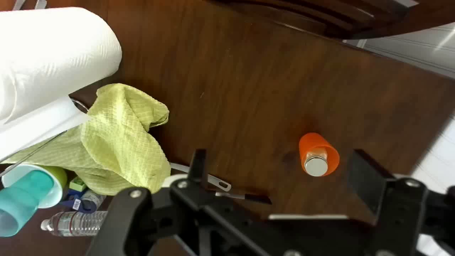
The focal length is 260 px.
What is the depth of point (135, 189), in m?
0.108
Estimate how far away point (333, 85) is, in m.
0.569
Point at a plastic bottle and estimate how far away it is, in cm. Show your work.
Position in the image: (70, 223)
Edge pixels: (73, 211), (74, 236)
Size in pixels = sqrt((74 - 73)^2 + (236 - 211)^2) = 25 px
Physical size ≈ 6.3 cm
Depth = focal length * physical size / size in pixels = 260 * 6.3 / 25 = 65.5 cm
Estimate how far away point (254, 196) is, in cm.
70.0
